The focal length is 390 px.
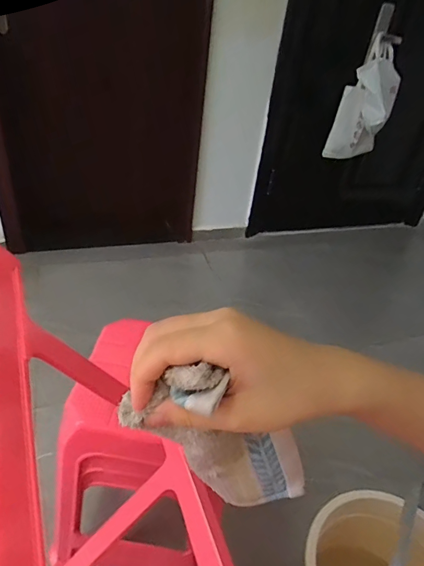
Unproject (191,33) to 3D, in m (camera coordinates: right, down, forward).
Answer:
(-0.079, -0.957, 1.492)

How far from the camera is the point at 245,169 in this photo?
188.2cm

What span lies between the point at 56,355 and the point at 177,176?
1.640m

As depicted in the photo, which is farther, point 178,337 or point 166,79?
point 166,79

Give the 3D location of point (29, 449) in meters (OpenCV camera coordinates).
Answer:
(-0.119, 0.108, 0.253)

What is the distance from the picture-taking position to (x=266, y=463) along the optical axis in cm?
27.4

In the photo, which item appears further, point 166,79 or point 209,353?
point 166,79

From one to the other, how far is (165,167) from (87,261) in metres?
0.600

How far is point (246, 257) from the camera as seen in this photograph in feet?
6.812

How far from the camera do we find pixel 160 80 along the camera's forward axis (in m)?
1.683

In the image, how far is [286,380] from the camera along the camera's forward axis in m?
0.215

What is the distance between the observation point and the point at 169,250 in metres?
1.809

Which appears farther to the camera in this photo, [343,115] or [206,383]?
[343,115]

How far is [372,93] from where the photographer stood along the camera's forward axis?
5.120 ft

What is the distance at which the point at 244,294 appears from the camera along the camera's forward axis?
219.7 centimetres

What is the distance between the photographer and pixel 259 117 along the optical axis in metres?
1.697

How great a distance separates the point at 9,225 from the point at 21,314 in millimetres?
1497

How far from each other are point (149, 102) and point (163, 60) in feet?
0.668

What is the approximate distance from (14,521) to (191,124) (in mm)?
1692

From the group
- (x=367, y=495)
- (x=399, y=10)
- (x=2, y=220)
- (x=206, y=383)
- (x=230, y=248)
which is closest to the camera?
(x=206, y=383)

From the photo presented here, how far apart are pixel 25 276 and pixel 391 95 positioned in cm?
171.2

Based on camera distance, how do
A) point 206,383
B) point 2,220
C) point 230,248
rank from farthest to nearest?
point 230,248 > point 2,220 > point 206,383

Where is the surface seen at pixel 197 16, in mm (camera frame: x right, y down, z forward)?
(-53, -983, 1436)
